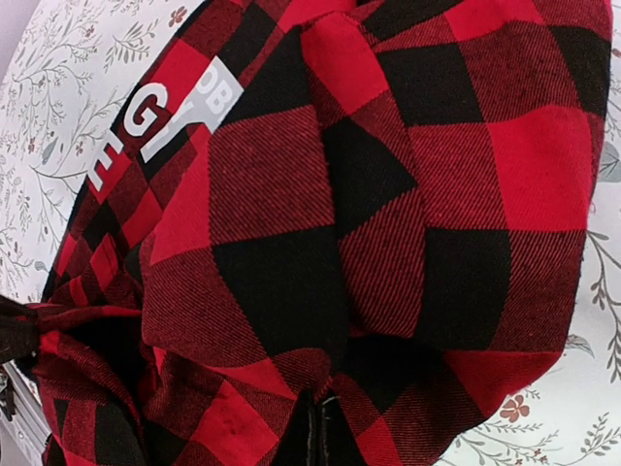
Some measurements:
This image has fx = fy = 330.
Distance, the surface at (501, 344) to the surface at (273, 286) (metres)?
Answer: 0.067
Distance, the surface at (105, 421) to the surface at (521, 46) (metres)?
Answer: 0.247
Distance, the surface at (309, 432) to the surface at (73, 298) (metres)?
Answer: 0.199
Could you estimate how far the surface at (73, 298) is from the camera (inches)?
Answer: 7.2
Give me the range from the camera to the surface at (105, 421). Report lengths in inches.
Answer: 5.2
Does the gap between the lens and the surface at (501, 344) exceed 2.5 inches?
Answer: yes
